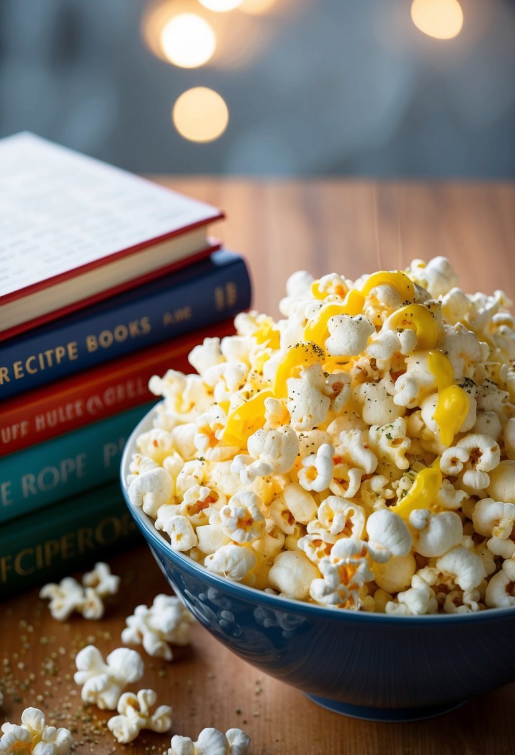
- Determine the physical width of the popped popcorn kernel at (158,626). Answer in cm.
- About 3.0 cm.
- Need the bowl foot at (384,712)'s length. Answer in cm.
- About 7.6 cm.
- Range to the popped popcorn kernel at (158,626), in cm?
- About 75.2 cm.
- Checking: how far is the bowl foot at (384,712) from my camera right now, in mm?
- About 696 mm.
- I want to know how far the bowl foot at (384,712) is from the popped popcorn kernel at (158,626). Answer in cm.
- About 13.0 cm.
